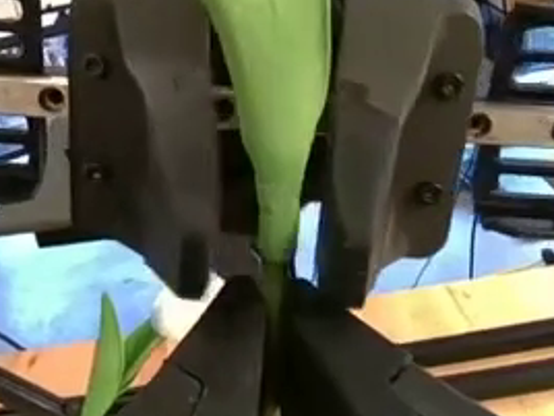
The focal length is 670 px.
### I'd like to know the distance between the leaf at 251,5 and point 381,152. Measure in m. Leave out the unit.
0.029

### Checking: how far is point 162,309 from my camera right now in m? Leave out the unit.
0.363

